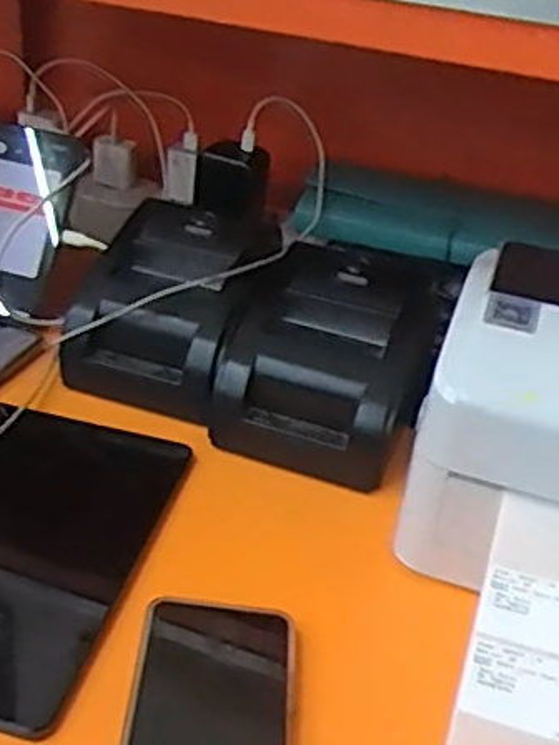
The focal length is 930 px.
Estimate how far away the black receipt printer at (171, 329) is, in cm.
72.2
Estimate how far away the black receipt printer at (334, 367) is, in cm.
68.0
